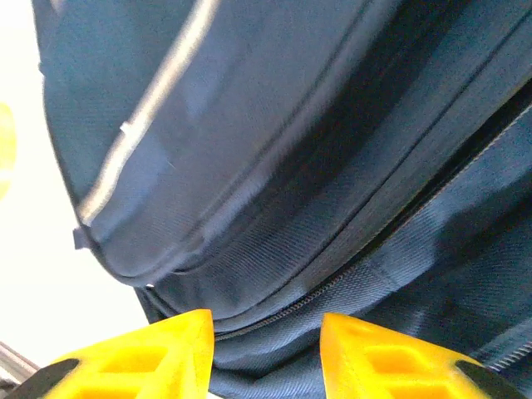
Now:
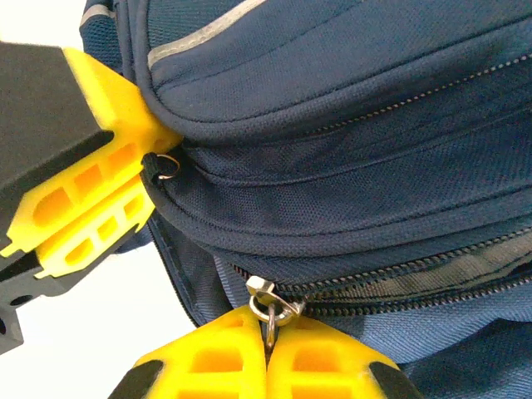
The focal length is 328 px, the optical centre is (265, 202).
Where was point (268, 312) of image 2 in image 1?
moved
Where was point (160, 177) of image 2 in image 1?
moved
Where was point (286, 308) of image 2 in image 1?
moved
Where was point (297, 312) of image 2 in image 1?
moved
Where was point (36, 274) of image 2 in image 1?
out of view
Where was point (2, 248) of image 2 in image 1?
out of view
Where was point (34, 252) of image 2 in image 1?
out of view
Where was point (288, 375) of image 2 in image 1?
on the gripper
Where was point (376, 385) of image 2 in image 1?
on the gripper
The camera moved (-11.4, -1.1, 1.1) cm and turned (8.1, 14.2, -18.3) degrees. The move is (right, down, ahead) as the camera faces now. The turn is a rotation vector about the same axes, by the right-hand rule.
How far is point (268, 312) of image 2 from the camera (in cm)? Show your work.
Match in image 1: it moved, so can't triangulate
Depth ≈ 8.1 cm
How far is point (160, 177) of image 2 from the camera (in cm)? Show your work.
Match in image 1: it moved, so can't triangulate
Depth ≈ 9.7 cm
